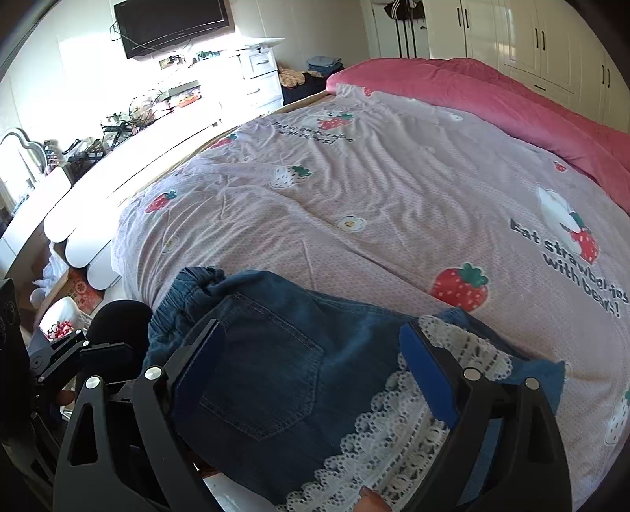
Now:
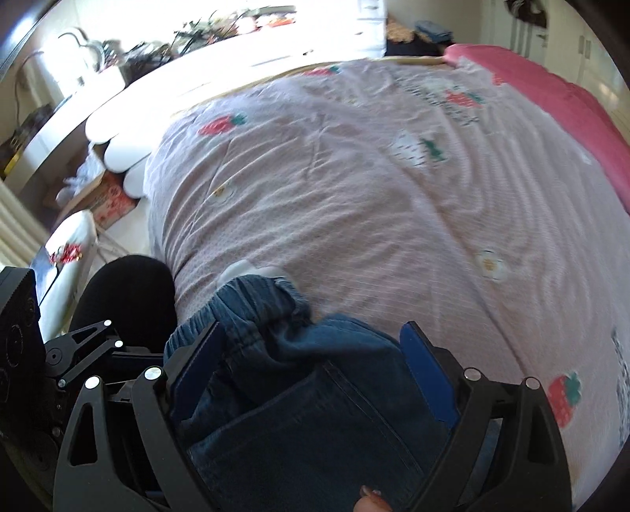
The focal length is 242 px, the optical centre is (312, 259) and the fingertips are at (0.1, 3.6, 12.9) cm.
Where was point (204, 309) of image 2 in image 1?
[170, 291]
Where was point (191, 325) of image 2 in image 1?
[160, 309]
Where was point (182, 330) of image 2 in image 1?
[154, 316]
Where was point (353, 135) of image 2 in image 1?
[247, 182]
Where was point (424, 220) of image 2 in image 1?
[296, 216]
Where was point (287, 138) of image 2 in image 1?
[205, 198]
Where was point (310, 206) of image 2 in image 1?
[224, 233]
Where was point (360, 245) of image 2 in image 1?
[255, 243]
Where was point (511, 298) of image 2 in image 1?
[373, 236]
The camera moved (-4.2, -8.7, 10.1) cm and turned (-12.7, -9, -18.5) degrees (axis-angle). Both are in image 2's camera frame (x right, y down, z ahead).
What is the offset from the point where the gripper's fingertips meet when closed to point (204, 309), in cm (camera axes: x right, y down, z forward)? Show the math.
Match in image 1: (170, 291)
Lens distortion: too large to triangulate
Estimated depth ≈ 12.5 cm
Right of the camera ≈ -6.1 cm
Down from the camera ≈ 2.8 cm
From the fingertips = (right, down, depth) − fingertips = (-6.1, 2.8, 12.5) − (0.1, 3.6, 12.9) = (-6.2, -0.8, -0.4) cm
Between the fingers? no
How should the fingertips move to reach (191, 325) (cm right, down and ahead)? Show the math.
Match in image 1: (160, 309)
Lens distortion: too large to triangulate
Estimated depth ≈ 12.4 cm
Right of the camera ≈ -7.1 cm
Down from the camera ≈ 3.8 cm
From the fingertips = (right, down, depth) − fingertips = (-7.1, 3.8, 12.4) − (0.1, 3.6, 12.9) = (-7.2, 0.2, -0.5) cm
Between the fingers? no
